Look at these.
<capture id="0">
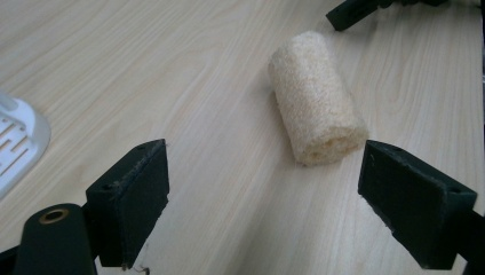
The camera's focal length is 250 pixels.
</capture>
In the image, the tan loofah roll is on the right.
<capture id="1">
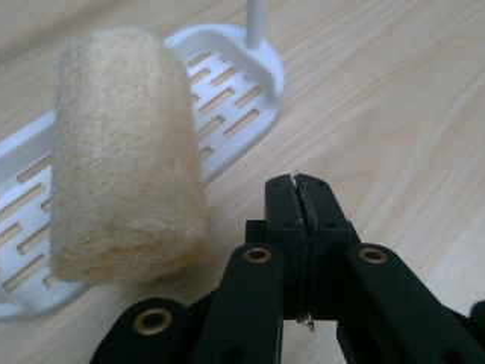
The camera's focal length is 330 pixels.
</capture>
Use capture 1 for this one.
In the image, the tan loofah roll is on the left.
